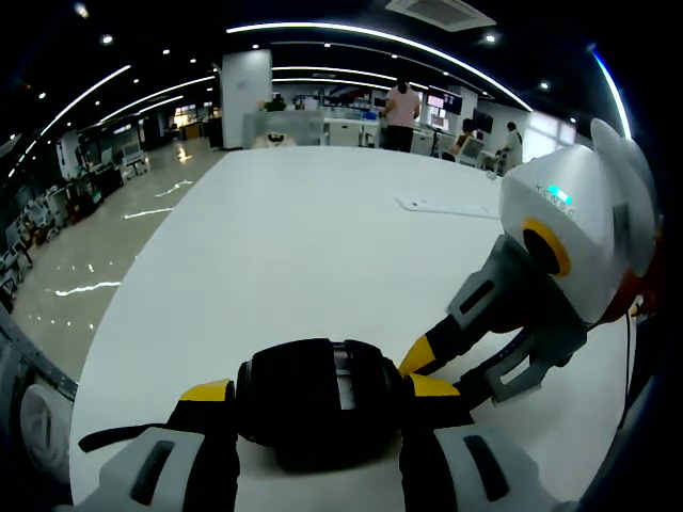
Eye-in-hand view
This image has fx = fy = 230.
Depth check: which is nearer the camera, the tape measure @ (319, 411) or point (288, 330)? Tell me briefly.
The tape measure @ (319, 411) is closer to the camera.
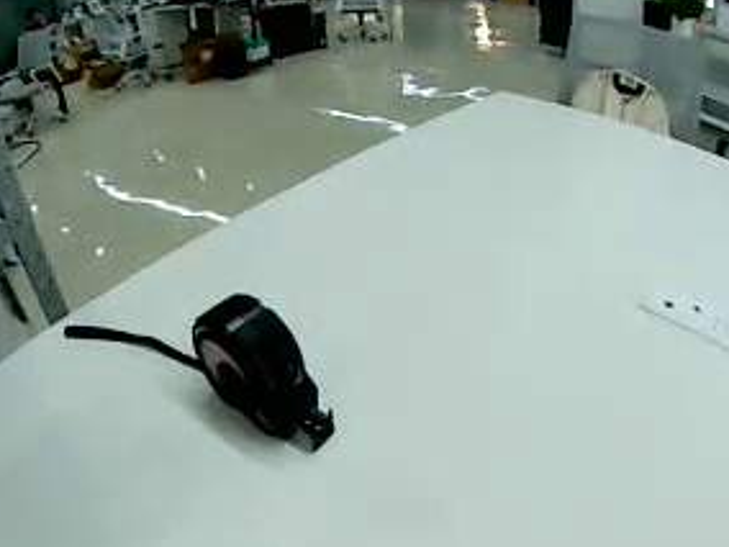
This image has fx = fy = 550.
Depth check: which is nearer the camera, point (311, 199) or the tape measure @ (257, 360)? Tell me briefly.
The tape measure @ (257, 360) is closer to the camera.
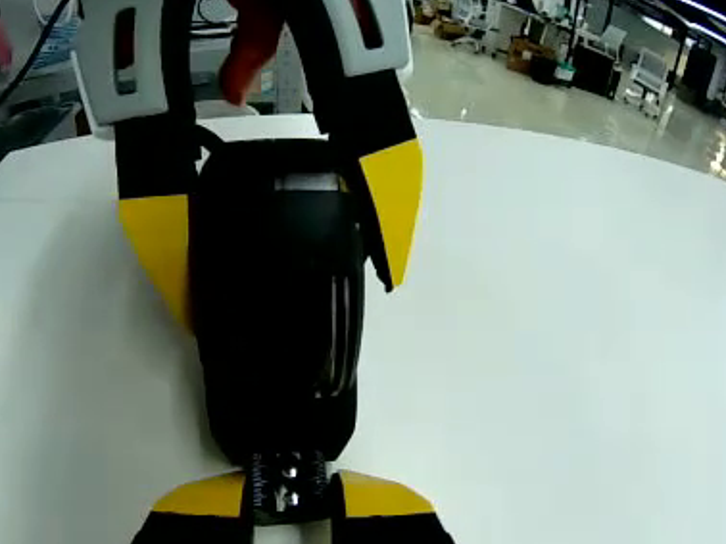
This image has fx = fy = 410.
Depth check: which is nearer the camera, point (450, 156) or the small metal blade hook @ (287, 483)? Tell me briefly.
The small metal blade hook @ (287, 483) is closer to the camera.
